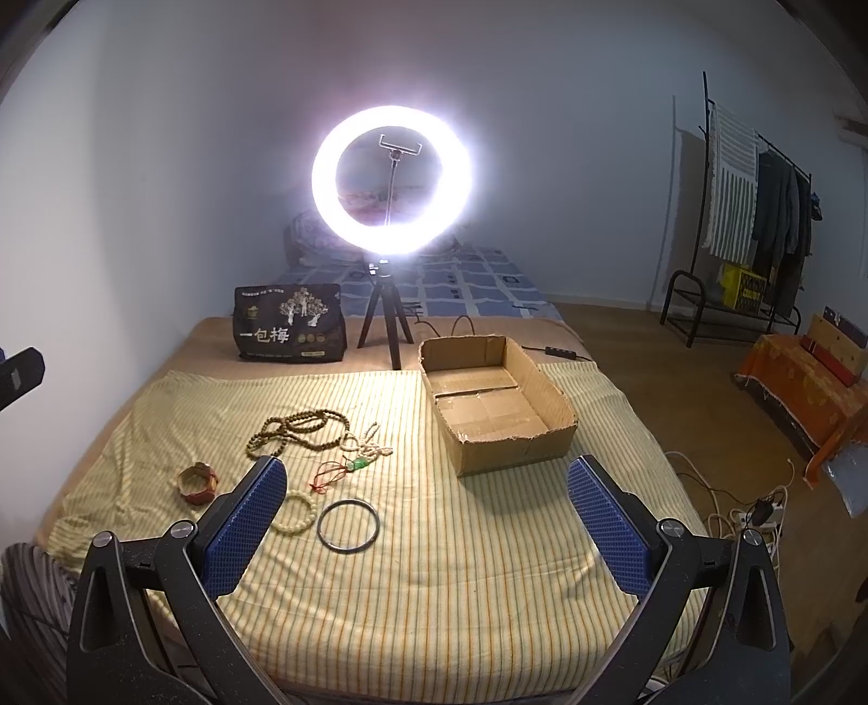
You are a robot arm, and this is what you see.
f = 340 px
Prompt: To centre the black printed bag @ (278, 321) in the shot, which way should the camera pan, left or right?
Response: left

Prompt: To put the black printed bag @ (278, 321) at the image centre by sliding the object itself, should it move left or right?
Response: right

